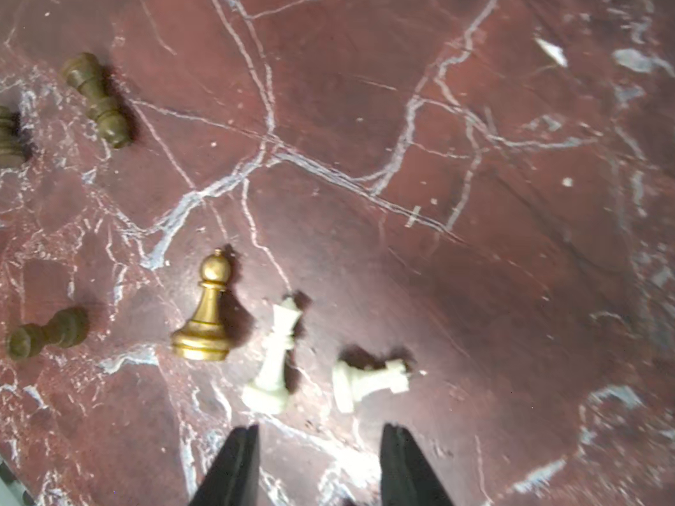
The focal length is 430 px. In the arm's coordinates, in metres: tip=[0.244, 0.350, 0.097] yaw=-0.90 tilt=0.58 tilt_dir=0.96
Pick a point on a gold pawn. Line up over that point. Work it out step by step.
Gold pawn: at (204, 314)
Going straight down, the gripper lands at: (356, 353)
Gap right in the image ~ -0.062 m
Gap up in the image ~ 0.015 m
Image right, in the arm's axes = (cos(yaw), sin(yaw)) = (cos(-0.90), sin(-0.90)) = (0.622, -0.783)
Image up, in the arm's axes = (-sin(yaw), cos(yaw)) = (0.783, 0.622)
Move = gap right * image right + gap up * image up = -0.062 * (0.622, -0.783) + 0.015 * (0.783, 0.622) = (-0.027, 0.058) m
New position = tip + move = (0.244, 0.350) + (-0.027, 0.058) = (0.217, 0.408) m
Length of the move = sqrt((-0.027)**2 + 0.058**2) = 0.064 m
Lined up before the move (within 0.02 m)? 0.064 >= 0.02, so no
